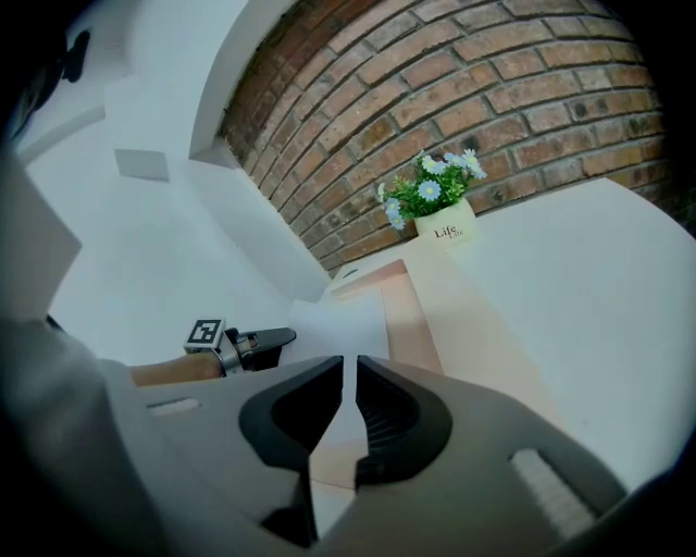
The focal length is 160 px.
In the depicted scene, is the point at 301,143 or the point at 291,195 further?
the point at 291,195

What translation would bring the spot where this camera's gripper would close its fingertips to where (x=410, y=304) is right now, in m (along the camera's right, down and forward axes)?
(0.099, -0.008, 0.143)

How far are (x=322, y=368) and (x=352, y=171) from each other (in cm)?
41.6

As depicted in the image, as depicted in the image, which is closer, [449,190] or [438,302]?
[438,302]

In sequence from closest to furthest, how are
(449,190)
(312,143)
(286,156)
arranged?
(449,190) → (312,143) → (286,156)

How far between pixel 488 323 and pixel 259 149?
2.171 feet

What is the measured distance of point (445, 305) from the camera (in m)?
0.143

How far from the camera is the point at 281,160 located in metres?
0.409

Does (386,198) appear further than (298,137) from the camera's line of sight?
No

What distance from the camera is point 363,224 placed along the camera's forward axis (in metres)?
0.452

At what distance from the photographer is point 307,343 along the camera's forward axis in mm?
281

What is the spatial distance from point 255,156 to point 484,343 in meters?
0.688

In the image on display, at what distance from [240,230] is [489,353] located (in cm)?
62.4

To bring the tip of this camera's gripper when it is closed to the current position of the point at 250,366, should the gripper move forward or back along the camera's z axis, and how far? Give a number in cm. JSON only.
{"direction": "forward", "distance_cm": 12.2}

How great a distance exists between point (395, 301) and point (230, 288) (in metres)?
0.483

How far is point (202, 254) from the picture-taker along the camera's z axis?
39.5cm

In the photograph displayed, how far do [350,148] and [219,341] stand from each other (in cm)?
46.0

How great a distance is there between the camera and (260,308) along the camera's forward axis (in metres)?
0.489

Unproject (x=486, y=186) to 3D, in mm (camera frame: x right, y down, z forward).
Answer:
(281, -186, 262)

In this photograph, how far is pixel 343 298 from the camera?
37.2 cm

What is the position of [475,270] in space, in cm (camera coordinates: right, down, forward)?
(18.9, -0.8, 21.8)

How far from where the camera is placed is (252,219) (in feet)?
1.630

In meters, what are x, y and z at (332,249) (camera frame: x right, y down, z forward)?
(-0.068, -0.090, 0.564)

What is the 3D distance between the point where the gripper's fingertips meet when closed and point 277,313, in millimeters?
482

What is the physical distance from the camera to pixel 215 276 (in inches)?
16.50

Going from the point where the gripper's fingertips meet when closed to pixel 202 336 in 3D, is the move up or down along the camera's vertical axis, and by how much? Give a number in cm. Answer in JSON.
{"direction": "down", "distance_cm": 4.2}

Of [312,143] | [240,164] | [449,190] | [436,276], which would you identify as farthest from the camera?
[240,164]
